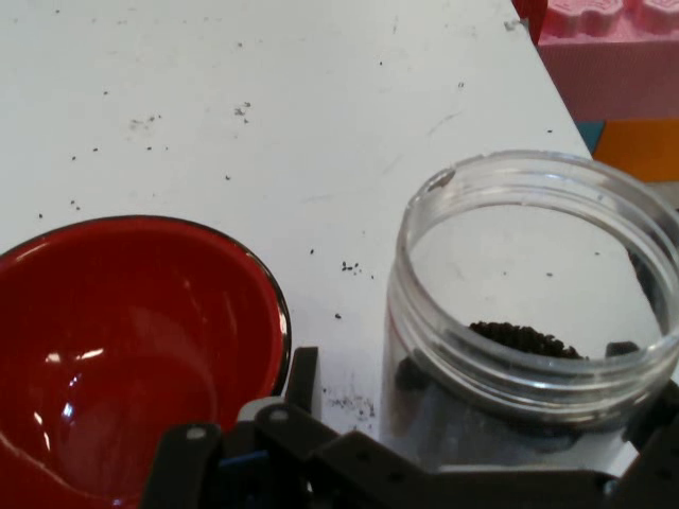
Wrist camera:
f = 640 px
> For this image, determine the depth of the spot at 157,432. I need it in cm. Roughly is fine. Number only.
30
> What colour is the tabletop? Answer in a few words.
White
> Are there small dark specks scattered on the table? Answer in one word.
Yes
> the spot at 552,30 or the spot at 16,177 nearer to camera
spot at 16,177
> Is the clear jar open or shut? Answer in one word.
Open
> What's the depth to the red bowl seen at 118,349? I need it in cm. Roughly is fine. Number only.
32
